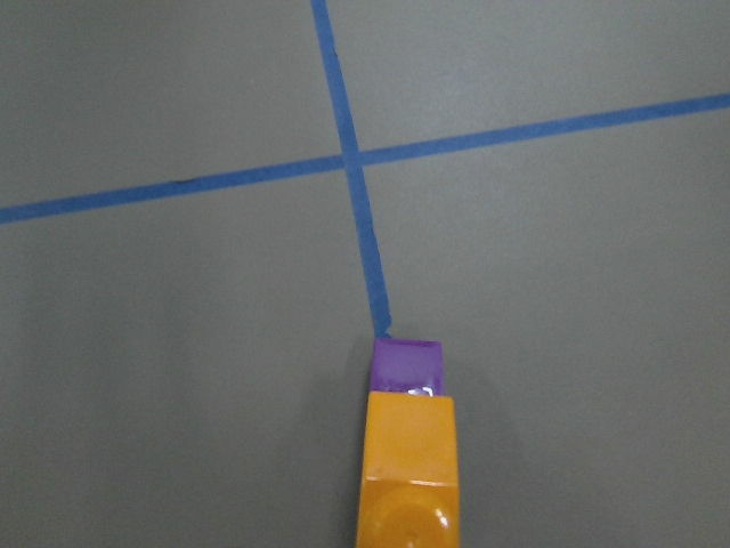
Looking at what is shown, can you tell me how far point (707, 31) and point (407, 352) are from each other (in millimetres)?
293

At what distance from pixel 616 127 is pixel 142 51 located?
29.9 cm

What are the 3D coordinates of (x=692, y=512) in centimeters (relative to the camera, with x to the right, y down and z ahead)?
(14.3, 10.5, 22.9)

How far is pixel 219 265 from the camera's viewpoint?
0.281 metres

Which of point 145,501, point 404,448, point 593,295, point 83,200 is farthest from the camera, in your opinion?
point 83,200

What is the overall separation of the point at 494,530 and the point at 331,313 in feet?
0.406

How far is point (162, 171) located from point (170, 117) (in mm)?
39

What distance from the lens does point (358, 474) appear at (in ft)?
0.782

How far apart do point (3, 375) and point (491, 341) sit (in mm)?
242

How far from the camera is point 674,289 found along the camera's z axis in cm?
26.9

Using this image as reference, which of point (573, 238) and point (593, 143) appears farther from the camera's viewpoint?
point (593, 143)

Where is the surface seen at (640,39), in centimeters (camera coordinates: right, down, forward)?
(17.4, -14.8, 33.5)

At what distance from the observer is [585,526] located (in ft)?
0.749

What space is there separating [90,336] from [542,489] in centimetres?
22.9

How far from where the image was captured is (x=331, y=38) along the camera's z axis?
34.1 cm

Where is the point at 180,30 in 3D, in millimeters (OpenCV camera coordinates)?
(-122, -159, 347)

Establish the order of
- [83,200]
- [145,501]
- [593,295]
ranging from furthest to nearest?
[83,200], [593,295], [145,501]

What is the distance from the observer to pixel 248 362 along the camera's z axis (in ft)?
0.853

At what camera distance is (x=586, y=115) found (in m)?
0.313

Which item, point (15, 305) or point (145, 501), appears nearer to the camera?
point (145, 501)

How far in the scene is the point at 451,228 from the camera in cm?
28.6

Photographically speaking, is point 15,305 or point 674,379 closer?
point 674,379

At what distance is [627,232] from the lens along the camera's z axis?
0.283m
